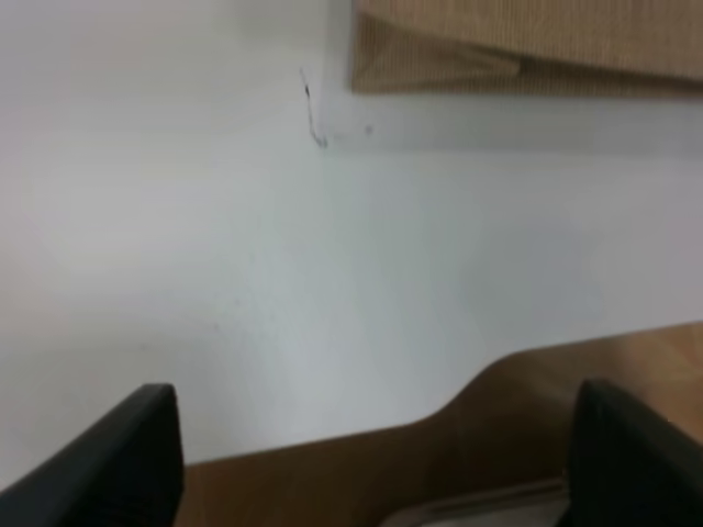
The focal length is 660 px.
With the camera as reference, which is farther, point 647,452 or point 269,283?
point 269,283

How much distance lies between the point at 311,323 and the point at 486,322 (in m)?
0.068

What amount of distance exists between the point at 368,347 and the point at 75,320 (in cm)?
11.0

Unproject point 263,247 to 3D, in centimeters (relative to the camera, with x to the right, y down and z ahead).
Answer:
(-3.6, -0.8, 25.7)

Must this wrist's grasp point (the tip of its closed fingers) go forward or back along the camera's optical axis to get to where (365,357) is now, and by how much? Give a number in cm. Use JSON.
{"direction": "forward", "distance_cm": 13.1}

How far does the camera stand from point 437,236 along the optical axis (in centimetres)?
26.5

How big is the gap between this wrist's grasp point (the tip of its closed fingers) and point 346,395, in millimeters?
136

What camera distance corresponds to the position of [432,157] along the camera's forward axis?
0.885 feet

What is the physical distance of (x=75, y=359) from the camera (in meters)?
0.249

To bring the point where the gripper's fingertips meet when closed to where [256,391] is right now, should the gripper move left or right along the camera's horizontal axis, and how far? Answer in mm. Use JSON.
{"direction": "left", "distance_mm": 42}

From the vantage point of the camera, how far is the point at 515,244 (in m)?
0.268

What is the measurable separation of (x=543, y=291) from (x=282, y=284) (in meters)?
0.104

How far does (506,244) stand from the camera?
26.7cm

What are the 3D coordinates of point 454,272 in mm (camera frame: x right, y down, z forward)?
(38, 2, 263)

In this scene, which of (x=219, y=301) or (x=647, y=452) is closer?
(x=647, y=452)

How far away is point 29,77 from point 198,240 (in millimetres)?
91

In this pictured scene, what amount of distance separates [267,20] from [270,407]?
0.155 meters

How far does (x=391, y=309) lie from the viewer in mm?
258

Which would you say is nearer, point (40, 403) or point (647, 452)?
point (647, 452)

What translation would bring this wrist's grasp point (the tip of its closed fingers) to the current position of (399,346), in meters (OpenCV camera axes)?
(0.013, 0.000, 0.133)

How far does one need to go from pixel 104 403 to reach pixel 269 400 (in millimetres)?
60

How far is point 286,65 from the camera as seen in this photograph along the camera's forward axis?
0.270 meters

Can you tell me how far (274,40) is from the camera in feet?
0.890

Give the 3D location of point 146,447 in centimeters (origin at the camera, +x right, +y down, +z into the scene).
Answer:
(-3.3, 2.8, 10.6)

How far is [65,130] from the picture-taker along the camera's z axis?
257mm
